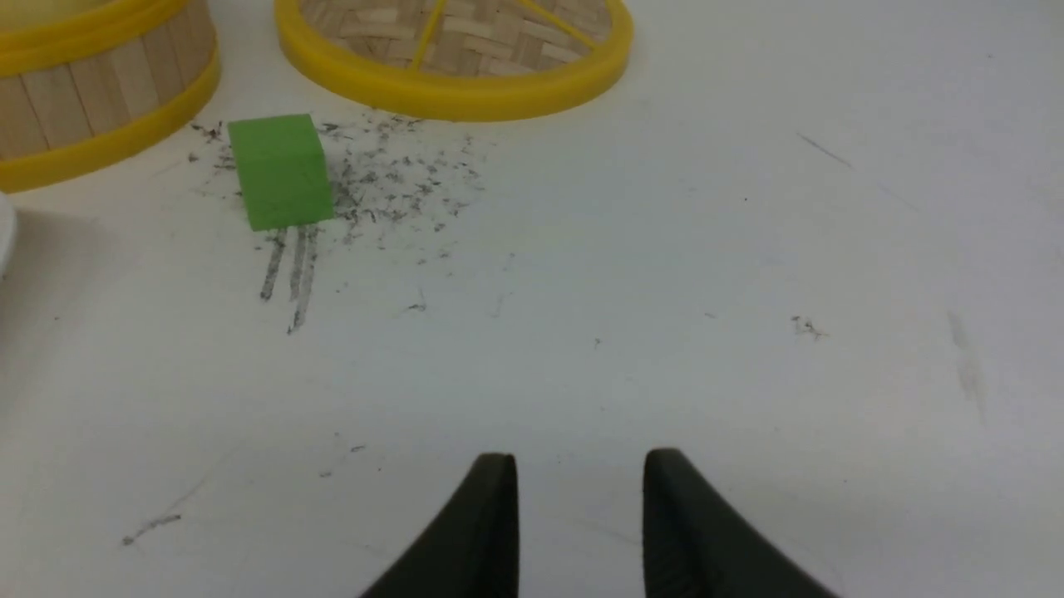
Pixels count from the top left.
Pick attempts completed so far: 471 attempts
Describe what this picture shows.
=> A robot gripper's two dark fingers point over a scuffed white surface that holds a green cube, with yellow-rimmed bamboo-like items behind it and a white edge at the left.
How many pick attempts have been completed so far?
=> So far, 471 attempts have been completed.
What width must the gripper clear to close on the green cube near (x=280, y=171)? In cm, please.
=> 3.4 cm
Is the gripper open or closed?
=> The gripper is open, with a gap between its two dark fingers.
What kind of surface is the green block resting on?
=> The green block is resting on a white surface with dark scuff marks.
